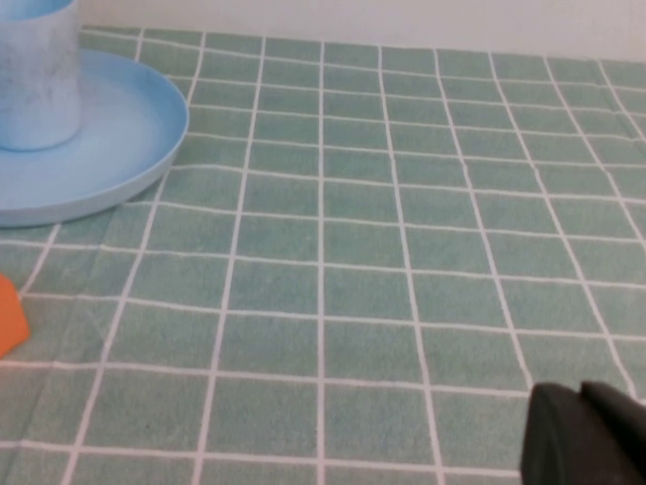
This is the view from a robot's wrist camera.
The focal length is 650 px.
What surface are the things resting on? A green cloth with white grid lines
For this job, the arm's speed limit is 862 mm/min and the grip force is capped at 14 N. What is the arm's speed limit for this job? The arm's speed limit is 862 mm/min.
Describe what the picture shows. A light blue cup stands on a matching plate at the left, with part of an orange object below it and a dark gripper tip at the lower right.
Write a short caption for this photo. A blue cup and plate sit near an orange object on a green checked cloth.
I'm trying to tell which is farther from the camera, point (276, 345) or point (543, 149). Point (543, 149).
